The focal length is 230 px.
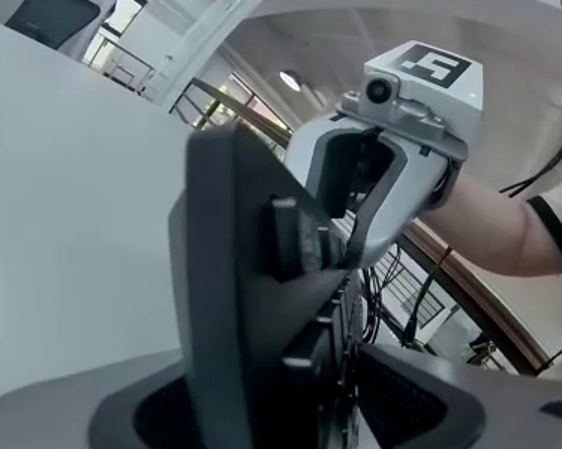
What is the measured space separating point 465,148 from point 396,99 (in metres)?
0.056

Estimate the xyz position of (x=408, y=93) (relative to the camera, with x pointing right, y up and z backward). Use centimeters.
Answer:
(8.2, 8.7, -12.5)

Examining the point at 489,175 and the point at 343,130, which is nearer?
the point at 343,130

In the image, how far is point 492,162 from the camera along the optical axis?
9.597ft

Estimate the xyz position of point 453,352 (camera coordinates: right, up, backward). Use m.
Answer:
(4.323, -3.189, -4.323)

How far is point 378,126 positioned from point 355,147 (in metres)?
0.019

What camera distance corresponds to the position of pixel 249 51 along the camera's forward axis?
4326 mm

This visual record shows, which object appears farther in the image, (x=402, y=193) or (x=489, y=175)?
(x=489, y=175)

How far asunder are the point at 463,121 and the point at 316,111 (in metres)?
6.018

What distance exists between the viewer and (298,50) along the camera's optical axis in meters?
4.364

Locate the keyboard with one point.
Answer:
(249, 353)

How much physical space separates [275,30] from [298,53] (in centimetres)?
72.9

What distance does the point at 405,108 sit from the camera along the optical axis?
0.121 metres

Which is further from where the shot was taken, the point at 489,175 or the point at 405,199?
the point at 489,175

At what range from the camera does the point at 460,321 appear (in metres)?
4.561

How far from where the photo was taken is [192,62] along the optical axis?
1869 millimetres

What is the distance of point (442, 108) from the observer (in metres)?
0.120

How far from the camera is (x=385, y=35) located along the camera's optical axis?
8.605ft
